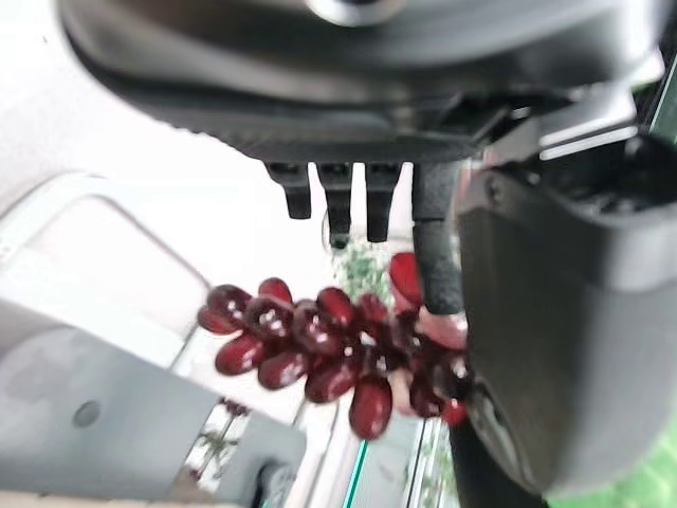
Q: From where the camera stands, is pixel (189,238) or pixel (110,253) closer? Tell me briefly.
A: Pixel (110,253) is the nearer one.
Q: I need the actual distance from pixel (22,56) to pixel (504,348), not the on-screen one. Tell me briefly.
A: Just about 79.5 centimeters.
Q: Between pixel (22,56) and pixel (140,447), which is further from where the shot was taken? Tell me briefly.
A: I'd go with pixel (22,56).
